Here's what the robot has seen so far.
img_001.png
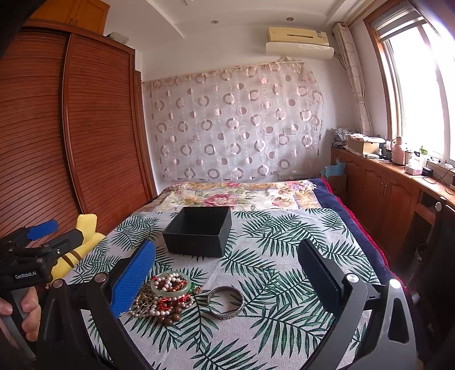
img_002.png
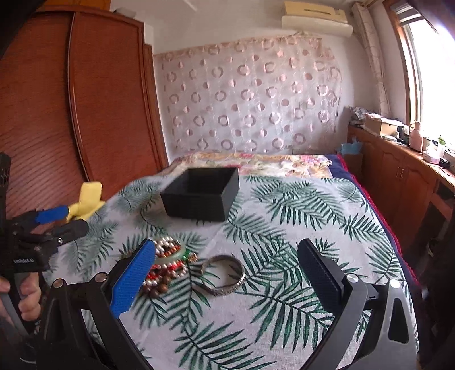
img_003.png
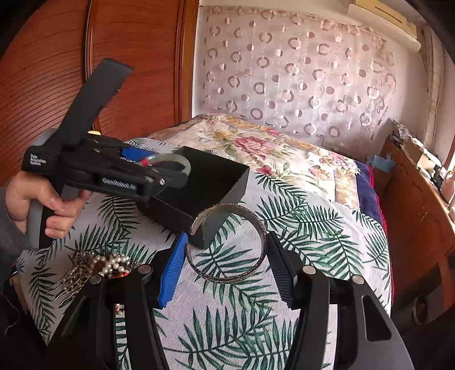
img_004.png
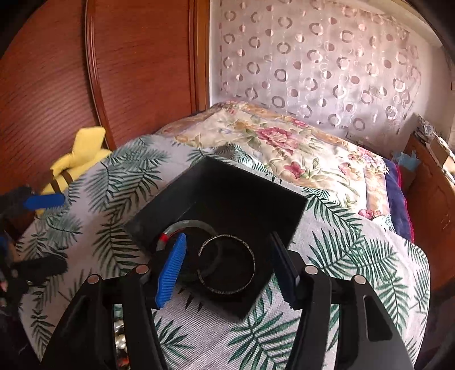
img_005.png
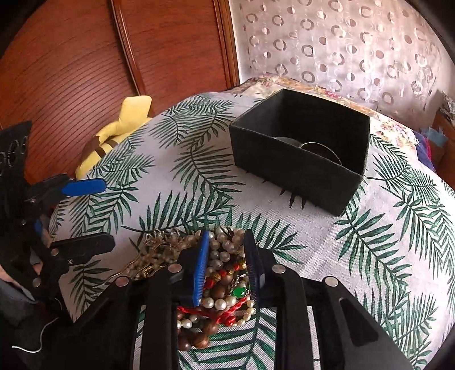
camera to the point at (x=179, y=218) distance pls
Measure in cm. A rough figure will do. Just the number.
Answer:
17
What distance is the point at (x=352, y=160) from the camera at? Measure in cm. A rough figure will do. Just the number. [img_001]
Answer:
147
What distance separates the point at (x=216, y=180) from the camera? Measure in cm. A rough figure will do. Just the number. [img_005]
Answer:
20
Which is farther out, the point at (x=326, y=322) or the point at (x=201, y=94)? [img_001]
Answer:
point at (x=201, y=94)
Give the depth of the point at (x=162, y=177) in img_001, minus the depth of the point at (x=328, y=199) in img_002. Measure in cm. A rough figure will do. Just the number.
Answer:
213
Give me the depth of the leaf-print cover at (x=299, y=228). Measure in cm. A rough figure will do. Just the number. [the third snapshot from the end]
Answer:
25
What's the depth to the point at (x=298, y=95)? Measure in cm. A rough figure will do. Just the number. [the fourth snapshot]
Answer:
157
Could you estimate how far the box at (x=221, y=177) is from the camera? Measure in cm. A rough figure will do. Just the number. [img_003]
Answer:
28
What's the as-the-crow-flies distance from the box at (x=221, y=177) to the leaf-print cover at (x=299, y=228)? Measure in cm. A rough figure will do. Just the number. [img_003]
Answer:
15
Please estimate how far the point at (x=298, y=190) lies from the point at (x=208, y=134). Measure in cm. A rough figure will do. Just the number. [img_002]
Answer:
204
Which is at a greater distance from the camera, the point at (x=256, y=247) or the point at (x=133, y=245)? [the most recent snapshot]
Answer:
point at (x=133, y=245)
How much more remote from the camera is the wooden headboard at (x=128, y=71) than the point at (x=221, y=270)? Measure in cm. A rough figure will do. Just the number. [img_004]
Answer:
47
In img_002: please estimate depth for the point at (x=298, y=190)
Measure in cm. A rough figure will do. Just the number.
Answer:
38
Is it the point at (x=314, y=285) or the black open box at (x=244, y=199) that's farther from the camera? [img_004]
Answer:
black open box at (x=244, y=199)
